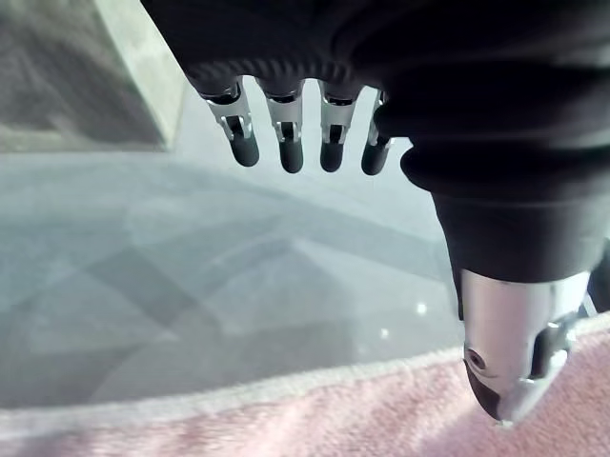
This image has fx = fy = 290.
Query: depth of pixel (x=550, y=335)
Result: 6.7 centimetres
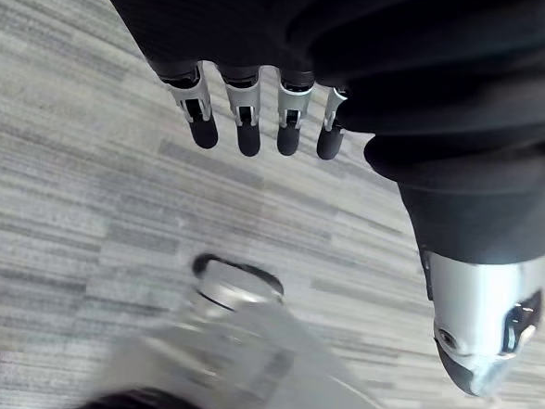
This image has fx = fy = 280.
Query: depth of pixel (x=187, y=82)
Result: 14.0 centimetres
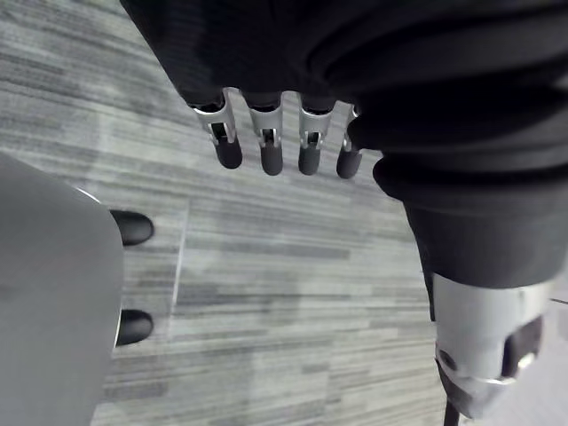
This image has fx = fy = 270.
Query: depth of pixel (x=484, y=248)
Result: 6.7 centimetres
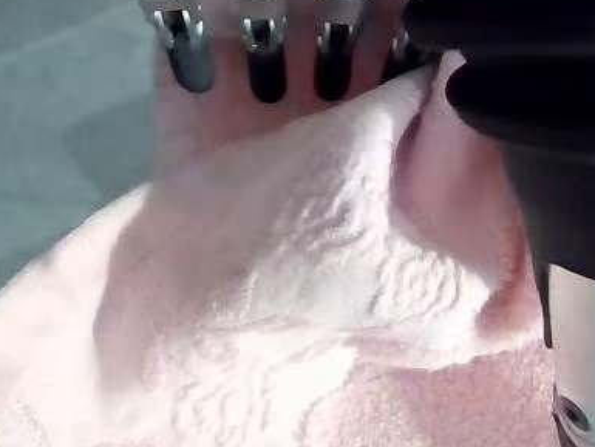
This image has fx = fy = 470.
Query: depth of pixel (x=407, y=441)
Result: 12.9 centimetres
